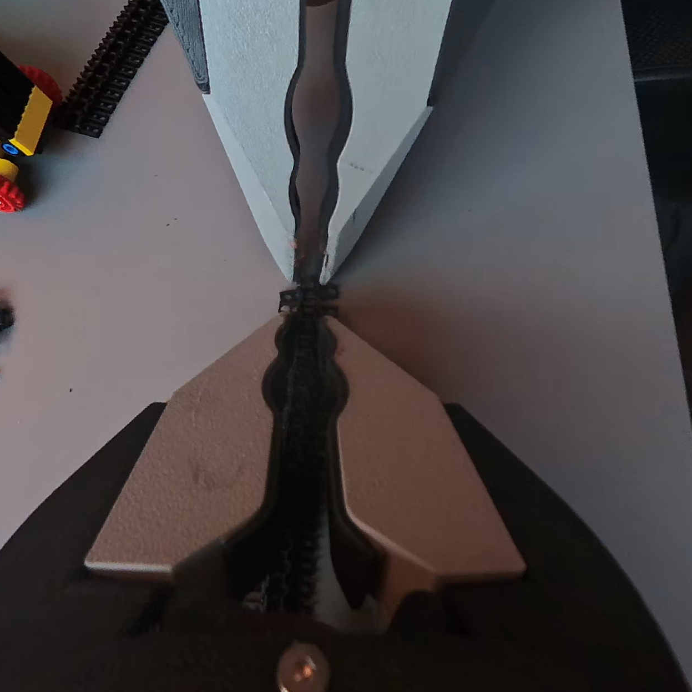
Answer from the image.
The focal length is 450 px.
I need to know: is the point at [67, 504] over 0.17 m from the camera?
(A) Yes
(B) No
B
